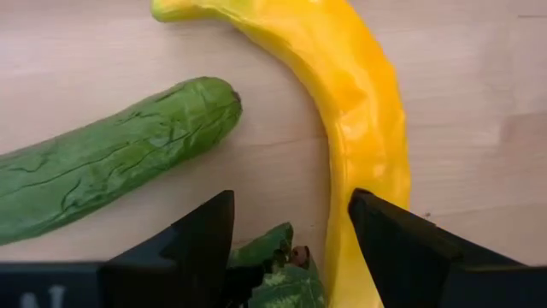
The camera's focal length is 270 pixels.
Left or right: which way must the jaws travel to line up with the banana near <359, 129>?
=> Right.
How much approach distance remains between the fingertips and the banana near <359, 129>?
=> 0.5 inches.
